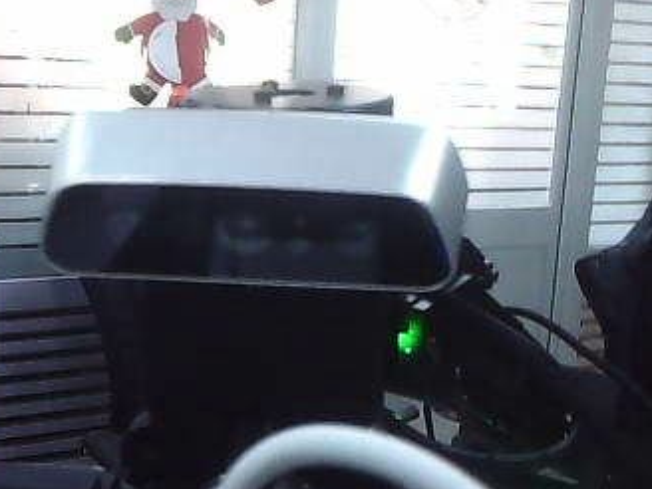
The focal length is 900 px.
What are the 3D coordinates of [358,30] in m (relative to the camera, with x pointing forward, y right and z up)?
(1.654, 0.061, 0.398)

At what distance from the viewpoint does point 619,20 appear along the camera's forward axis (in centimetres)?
179.6

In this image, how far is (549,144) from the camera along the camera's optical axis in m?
1.826

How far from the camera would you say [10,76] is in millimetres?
1479

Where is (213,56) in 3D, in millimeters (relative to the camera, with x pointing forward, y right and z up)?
(1611, -204, 341)

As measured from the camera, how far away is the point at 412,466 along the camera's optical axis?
0.102 m

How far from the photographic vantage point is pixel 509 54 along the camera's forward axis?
175.4 cm

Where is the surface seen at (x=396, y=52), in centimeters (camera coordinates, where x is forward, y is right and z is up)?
(168.4, 13.4, 36.3)

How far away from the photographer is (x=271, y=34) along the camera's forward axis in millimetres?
1638

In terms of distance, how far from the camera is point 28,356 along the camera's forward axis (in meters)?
1.363

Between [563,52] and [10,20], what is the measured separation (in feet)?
3.444

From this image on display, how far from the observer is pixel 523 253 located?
1.845 meters

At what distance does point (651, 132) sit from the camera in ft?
6.134
